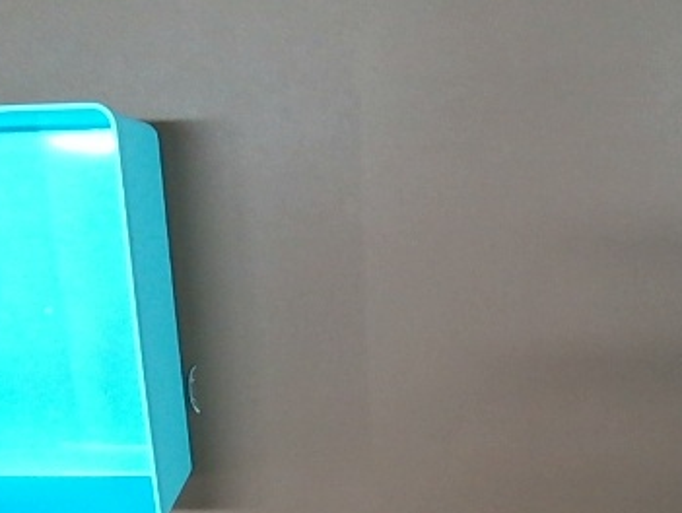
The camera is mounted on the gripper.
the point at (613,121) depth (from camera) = 58 cm
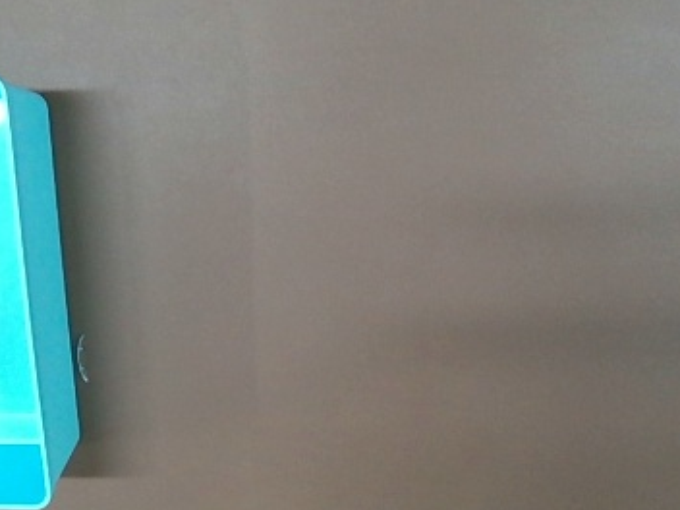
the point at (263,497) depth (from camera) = 66 cm
